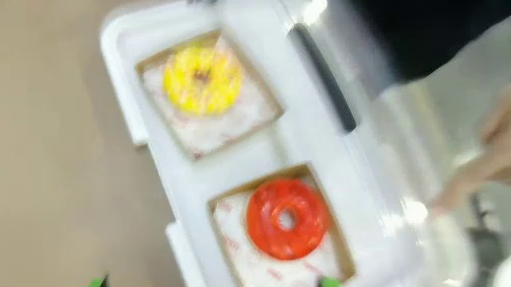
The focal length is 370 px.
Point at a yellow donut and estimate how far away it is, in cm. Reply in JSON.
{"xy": [201, 75], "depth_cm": 42.4}
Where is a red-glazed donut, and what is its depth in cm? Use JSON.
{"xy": [287, 242], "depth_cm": 38.6}
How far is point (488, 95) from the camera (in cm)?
149.9
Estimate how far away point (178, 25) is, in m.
0.457
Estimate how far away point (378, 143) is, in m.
0.261
